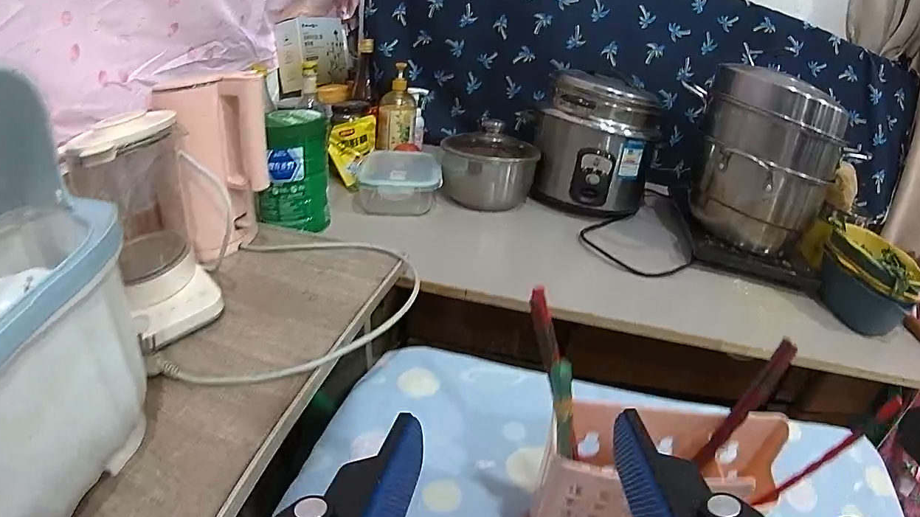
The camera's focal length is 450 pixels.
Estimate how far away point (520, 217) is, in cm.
82.1
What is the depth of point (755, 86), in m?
0.615
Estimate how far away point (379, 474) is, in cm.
8.8
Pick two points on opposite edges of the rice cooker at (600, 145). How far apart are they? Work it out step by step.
Actual span ≈ 22.1 cm
Edges: (537, 128), (650, 159)
Apparent span = √((650 - 537)² + (159 - 128)²) = 117 px
